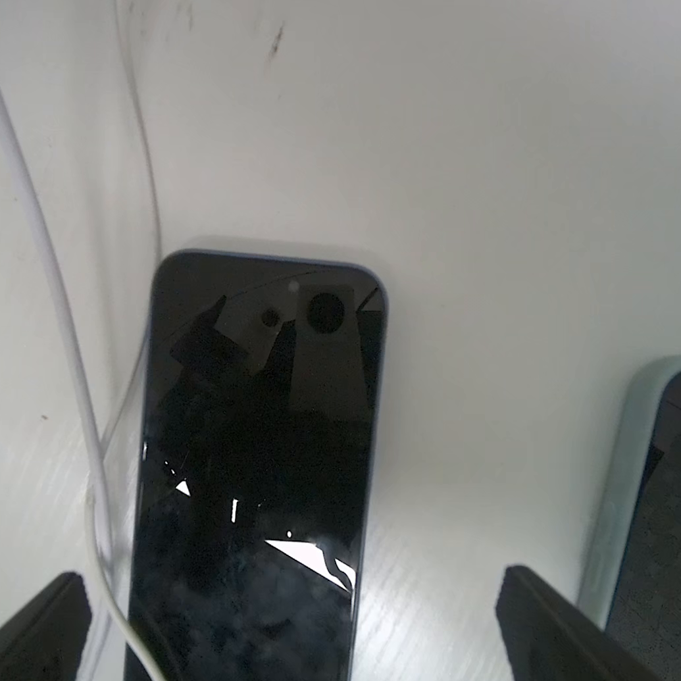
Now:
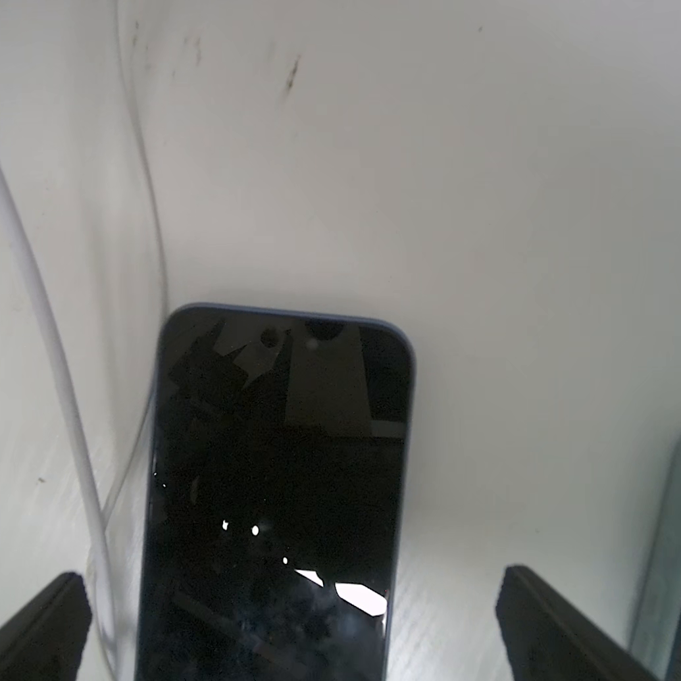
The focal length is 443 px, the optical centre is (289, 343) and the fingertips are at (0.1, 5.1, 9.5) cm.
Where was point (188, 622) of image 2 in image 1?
[178, 543]
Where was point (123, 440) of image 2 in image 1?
[119, 379]
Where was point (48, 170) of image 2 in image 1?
[50, 129]
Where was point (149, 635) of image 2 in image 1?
[143, 558]
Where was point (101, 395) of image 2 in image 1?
[98, 340]
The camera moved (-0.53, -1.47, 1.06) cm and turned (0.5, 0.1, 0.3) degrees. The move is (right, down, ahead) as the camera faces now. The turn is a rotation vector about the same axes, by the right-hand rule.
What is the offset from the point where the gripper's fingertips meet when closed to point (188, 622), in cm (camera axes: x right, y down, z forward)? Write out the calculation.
Match in image 1: (178, 543)
Lens distortion: small
Without the rotation = (178, 543) rotated by (-0.5, -0.1, -0.3) degrees = (178, 548)
Parallax in y = 548 − 622 = -74 px
Pixels from centre = 548 − 343 = 205 px
Depth = (focal length × move down − pixels from centre × move ahead) ÷ parallax = (443 × (-1.47) − 205 × 1.06) ÷ (-74) = (-651.21 − 217.3) ÷ (-74) = -868.51 ÷ (-74) = 11.7 cm
Right of the camera ≈ -2.7 cm
Down from the camera ≈ 6.9 cm
Offset = (right, down, depth) − fingertips = (-2.7, 6.9, 11.7) − (0.1, 5.1, 9.5) = (-2.8, 1.8, 2.2) cm
Would the fingertips close on that exact spot? no
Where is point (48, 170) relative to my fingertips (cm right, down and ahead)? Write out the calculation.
Match in image 1: (50, 129)
Lens distortion: small, but non-square pixels can throw off triangulation
Depth ≈ 13.5 cm
Right of the camera ≈ -7.4 cm
Down from the camera ≈ -4.9 cm
Offset = (right, down, depth) − fingertips = (-7.4, -4.9, 13.5) − (0.1, 5.1, 9.5) = (-7.5, -10.0, 4.0) cm
Would the fingertips close on that exact spot? no
